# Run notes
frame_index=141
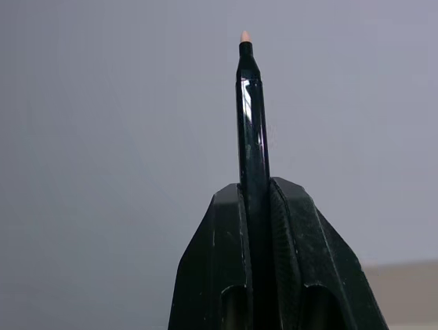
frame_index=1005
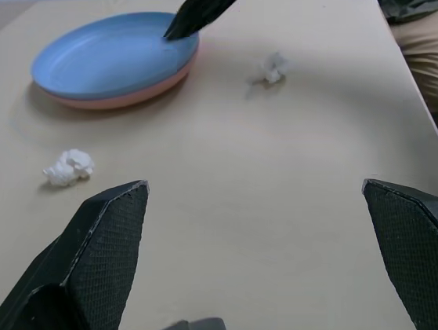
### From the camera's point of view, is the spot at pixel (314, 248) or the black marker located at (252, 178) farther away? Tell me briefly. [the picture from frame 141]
Farther: the black marker located at (252, 178)

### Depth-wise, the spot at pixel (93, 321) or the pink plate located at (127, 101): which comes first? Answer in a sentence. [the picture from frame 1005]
It's the spot at pixel (93, 321).

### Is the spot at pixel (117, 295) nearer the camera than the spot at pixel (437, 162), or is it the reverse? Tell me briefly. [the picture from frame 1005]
Looks like the spot at pixel (117, 295).

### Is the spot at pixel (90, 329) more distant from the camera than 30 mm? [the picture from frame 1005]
Yes.

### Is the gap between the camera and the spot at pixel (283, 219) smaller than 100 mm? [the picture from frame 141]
Yes.

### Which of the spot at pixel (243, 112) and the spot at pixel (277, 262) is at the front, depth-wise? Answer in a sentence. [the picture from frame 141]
I'd say the spot at pixel (277, 262).

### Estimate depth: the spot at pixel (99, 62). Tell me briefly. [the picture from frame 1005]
Depth: 395 mm.

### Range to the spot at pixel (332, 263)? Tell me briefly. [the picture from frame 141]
Approximately 61 mm.

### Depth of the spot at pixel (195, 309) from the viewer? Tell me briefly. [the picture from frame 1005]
180 mm, roughly.

